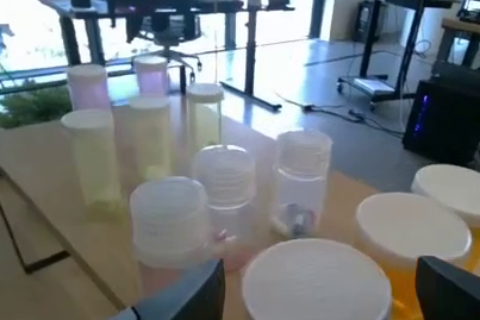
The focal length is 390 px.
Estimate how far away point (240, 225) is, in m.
0.197
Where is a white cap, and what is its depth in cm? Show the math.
Location: (315, 283)
Opposite edges: (243, 299), (391, 299)
Span in pixels = 391 - 243 = 148 px
Physical span: about 4.2 cm
Depth = focal length * physical span / span in pixels = 390 * 4.2 / 148 = 11.1 cm
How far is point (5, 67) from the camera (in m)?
3.012
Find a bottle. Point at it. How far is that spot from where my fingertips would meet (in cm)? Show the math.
Where the fingertips would meet: pixel (326, 272), depth: about 10.9 cm
Bottle: pixel (304, 145), depth: about 21.5 cm
Forward = object depth - fingertip depth = 21.5 - 10.9 = 10.6 cm
Right of the fingertips: about -0.2 cm
Down from the fingertips: about -5.2 cm
Total distance = sqrt(forward^2 + right^2 + down^2) = sqrt(10.6^2 + (-0.2)^2 + (-5.2)^2) = 11.8 cm
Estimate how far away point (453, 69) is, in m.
2.583
